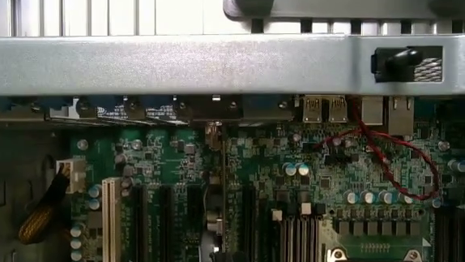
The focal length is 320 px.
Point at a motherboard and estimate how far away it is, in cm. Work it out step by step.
Location: (298, 195)
Edge pixels: (71, 214), (437, 219)
Size in pixels = √((437 − 71)² + (219 − 214)²) = 366 px
True size ≈ 27.6 cm
Distance = focal length × true size ÷ size in pixels = 320 × 27.6 ÷ 366 = 24.1 cm
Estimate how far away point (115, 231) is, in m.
0.23
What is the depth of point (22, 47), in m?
0.09
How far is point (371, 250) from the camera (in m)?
0.24
